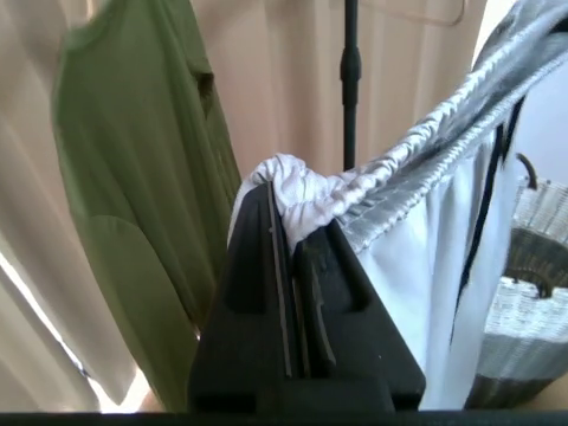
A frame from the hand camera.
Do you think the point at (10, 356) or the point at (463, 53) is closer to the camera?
point at (10, 356)
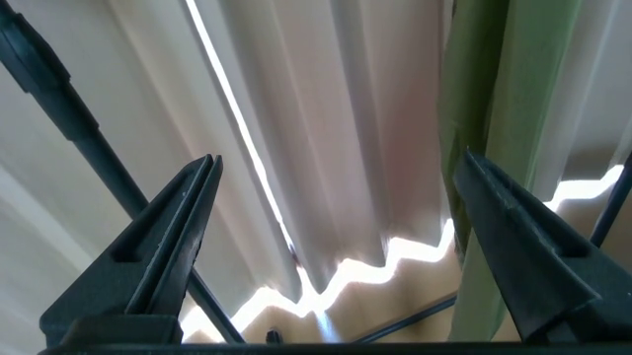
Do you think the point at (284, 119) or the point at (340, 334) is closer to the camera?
point at (284, 119)
